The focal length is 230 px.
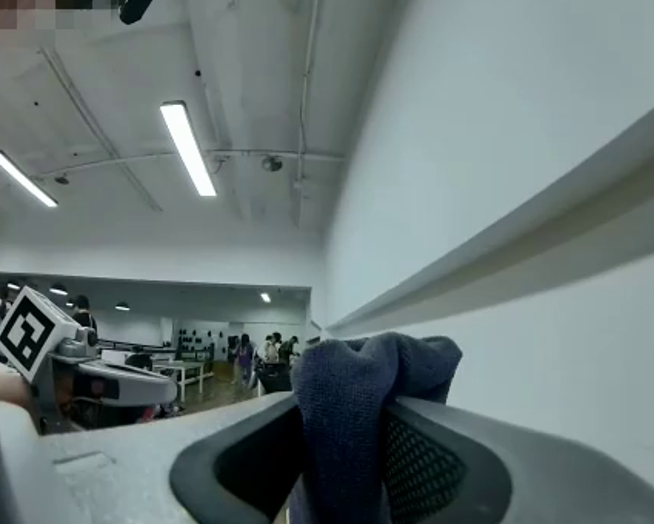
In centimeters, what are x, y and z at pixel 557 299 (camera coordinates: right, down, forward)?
(54.1, 7.9, 39.5)

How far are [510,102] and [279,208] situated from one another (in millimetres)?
3293

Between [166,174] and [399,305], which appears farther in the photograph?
[166,174]

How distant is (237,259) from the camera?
3.376 metres

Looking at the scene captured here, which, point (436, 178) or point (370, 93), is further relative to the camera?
point (370, 93)

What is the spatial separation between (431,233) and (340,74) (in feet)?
5.240

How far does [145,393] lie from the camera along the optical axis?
170 mm

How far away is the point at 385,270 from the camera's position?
3.597ft

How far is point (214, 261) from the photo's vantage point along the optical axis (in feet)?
10.936

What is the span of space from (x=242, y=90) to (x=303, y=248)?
88.06 inches

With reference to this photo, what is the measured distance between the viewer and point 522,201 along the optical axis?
0.370m

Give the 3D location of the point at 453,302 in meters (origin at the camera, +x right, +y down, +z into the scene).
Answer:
(0.482, 0.152, 0.805)

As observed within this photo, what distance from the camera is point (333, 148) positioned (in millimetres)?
2237

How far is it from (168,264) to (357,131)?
3229 millimetres

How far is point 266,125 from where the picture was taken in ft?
7.079

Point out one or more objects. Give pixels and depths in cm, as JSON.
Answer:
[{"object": "cloth", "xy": [345, 467], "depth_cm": 7.1}]

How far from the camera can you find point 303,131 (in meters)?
1.969

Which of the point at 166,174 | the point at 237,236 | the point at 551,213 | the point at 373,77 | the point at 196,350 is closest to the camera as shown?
the point at 551,213
